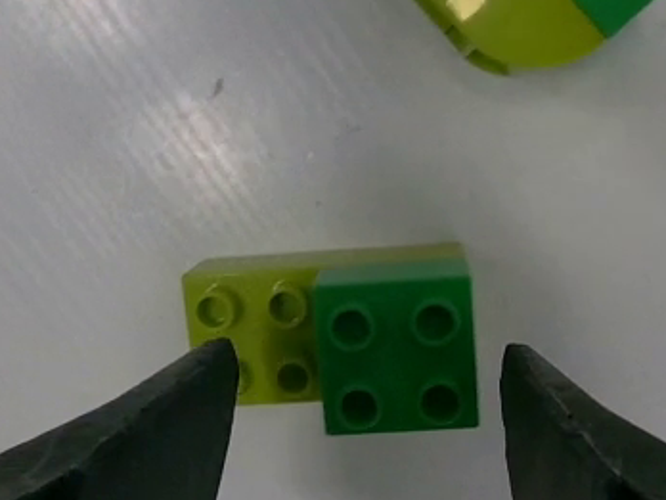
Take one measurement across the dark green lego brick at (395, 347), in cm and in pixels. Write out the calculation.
Physical size ~ 3.0 cm
Edge pixels: (319, 352), (474, 342)
Size in pixels = sqrt((474 - 319)**2 + (352 - 342)**2) = 155 px
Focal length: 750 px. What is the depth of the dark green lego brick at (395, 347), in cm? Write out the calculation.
Distance = focal length * physical size / size in pixels = 750 * 3.0 / 155 = 14.5 cm
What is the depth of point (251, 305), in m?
0.166
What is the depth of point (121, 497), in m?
0.089
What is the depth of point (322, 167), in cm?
17.9
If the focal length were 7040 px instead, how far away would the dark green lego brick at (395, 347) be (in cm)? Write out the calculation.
Distance = focal length * physical size / size in pixels = 7040 * 3.0 / 155 = 136.3 cm
